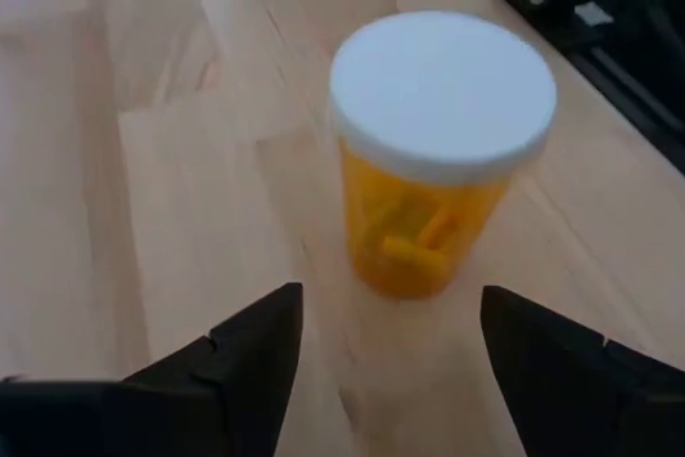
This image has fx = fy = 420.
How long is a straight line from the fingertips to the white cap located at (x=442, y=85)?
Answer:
about 5.6 cm
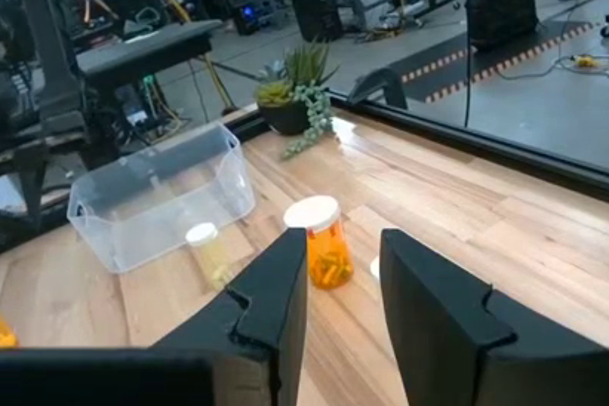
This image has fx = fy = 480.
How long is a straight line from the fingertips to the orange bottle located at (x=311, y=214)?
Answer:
about 28.0 cm
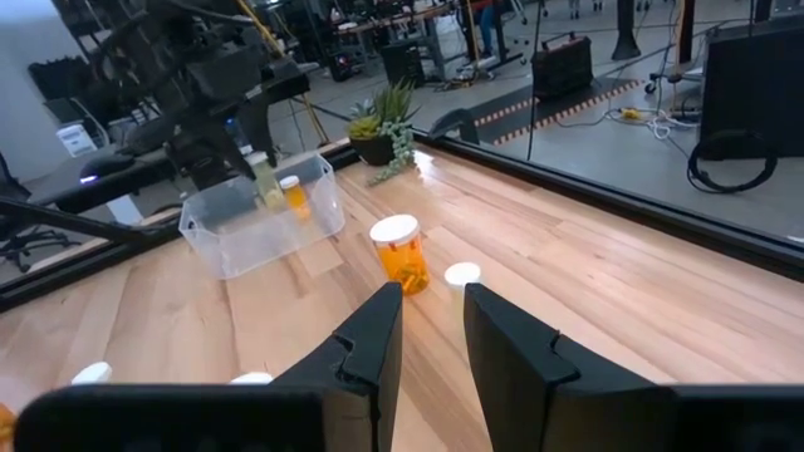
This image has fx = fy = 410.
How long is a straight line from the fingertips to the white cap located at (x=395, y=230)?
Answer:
about 26.9 cm
